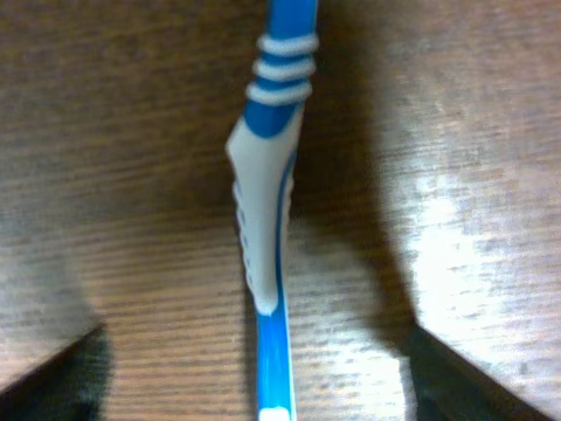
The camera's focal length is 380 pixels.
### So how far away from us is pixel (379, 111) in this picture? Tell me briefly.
Estimated at 7.3 cm.

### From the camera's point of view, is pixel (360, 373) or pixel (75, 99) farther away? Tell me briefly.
Farther: pixel (360, 373)

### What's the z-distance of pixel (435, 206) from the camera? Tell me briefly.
Estimated at 8.3 cm.

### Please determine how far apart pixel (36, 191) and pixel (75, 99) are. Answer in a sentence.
That's roughly 2.2 cm.

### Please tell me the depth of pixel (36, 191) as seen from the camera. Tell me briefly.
About 7.4 cm from the camera.

